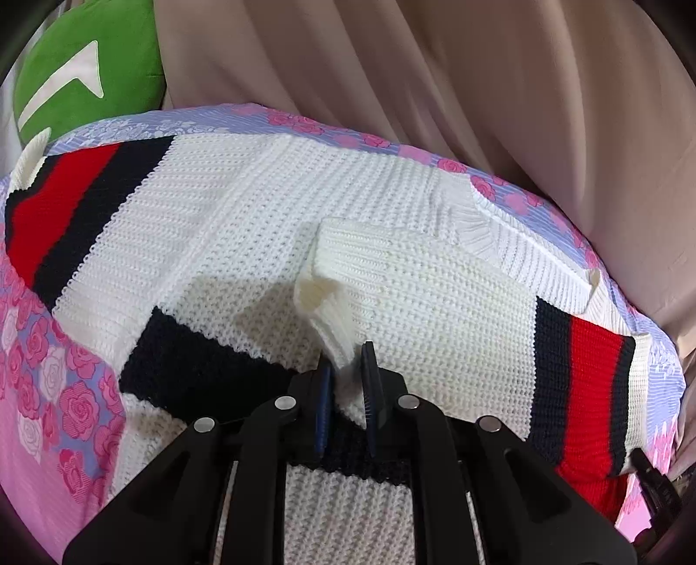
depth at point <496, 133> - 8.0 in
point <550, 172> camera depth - 7.6 in
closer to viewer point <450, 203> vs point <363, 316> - Point <363, 316>
